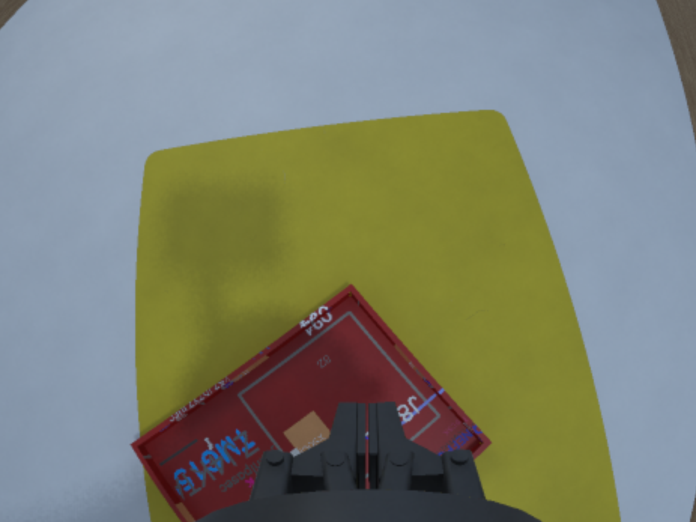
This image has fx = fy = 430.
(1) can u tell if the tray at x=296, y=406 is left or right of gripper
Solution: left
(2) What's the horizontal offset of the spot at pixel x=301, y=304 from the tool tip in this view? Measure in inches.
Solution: Something like 1.7 inches to the left.
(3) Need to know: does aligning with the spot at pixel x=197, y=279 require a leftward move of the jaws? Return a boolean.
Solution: true
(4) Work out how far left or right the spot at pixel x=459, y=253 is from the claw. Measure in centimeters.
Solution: Close to 6.5 centimeters to the right.
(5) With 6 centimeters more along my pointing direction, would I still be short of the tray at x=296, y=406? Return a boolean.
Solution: true
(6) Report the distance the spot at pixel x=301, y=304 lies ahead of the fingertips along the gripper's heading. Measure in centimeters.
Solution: Approximately 15.3 centimeters.
